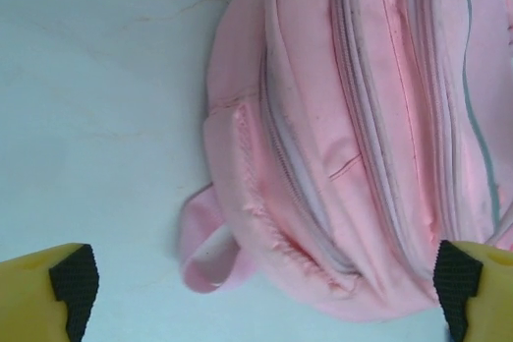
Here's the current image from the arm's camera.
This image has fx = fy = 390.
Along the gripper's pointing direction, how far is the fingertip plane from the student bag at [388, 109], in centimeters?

11.7 cm or so.

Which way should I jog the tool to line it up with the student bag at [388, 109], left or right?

Right, that's it.

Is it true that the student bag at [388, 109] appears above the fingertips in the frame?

Yes.

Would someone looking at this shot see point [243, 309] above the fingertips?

No.

